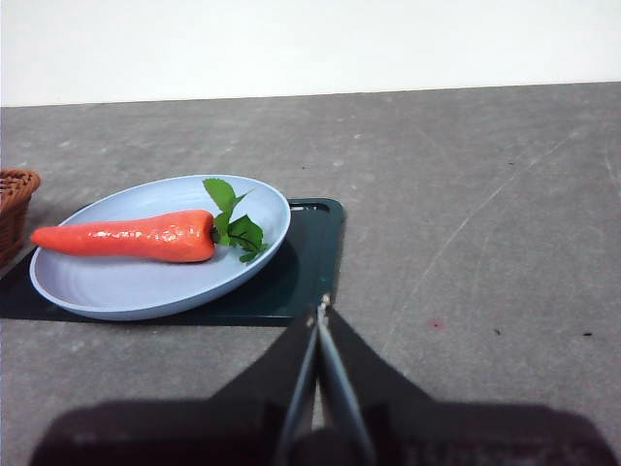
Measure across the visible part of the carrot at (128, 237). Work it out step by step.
True span ≈ 13.9 cm
Edge pixels: (32, 241), (209, 234)
Apparent span = √((209 − 32)² + (241 − 234)²) = 177 px
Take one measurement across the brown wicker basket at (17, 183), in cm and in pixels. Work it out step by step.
True span ≈ 7.3 cm
Edge pixels: (20, 169), (20, 249)
Apparent span = 249 − 169 = 80 px
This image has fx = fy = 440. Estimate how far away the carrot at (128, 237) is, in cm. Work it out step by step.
Depth = focal length × true span / apparent span = 440 × 13.9 / 177 = 34.6 cm
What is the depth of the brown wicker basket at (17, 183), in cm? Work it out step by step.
Depth = focal length × true span / apparent span = 440 × 7.3 / 80 = 40.1 cm
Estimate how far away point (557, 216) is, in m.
0.381
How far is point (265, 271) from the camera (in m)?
0.345
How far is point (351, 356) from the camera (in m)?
0.095
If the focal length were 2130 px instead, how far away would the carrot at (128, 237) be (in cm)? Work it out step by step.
Depth = focal length × true span / apparent span = 2130 × 13.9 / 177 = 167.3 cm
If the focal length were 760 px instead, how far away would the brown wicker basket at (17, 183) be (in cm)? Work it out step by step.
Depth = focal length × true span / apparent span = 760 × 7.3 / 80 = 69.3 cm
